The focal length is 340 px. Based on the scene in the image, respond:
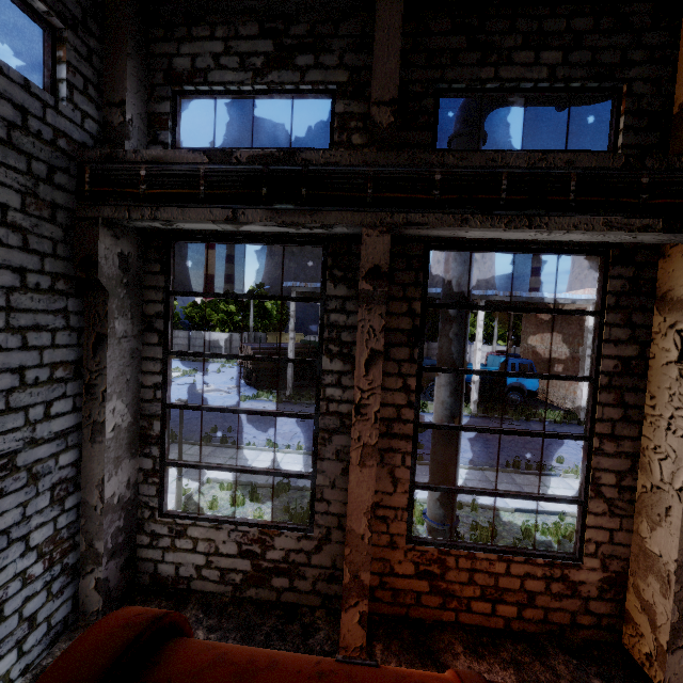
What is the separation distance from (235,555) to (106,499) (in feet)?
7.83

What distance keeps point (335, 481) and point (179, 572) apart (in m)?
3.41

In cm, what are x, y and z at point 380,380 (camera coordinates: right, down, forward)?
(57, 57, 500)

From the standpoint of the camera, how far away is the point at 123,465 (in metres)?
5.88

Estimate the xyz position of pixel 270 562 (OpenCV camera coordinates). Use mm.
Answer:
(-1271, 3967, 6117)

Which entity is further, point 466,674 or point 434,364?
point 434,364

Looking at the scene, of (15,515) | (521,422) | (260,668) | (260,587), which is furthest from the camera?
(521,422)

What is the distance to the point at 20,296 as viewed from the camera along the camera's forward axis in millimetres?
4398

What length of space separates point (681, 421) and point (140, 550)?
9071 mm

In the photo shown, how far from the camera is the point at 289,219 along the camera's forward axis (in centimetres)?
483

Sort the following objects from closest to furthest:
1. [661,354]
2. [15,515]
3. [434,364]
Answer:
[15,515] → [661,354] → [434,364]

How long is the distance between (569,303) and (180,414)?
81.6ft

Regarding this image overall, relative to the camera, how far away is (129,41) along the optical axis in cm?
546

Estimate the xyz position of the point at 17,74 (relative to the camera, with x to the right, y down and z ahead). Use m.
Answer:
(-3.99, -3.29, 4.21)

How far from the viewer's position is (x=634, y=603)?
5.42 meters

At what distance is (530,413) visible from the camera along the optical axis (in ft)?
74.3

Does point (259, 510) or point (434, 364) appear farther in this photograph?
point (434, 364)

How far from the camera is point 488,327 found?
52156 mm

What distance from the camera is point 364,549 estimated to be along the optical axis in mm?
5133

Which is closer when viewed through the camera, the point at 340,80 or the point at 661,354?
the point at 661,354

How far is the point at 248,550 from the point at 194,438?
10.7m

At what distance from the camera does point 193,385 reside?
27.5 meters

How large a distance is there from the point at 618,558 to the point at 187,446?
46.8 feet
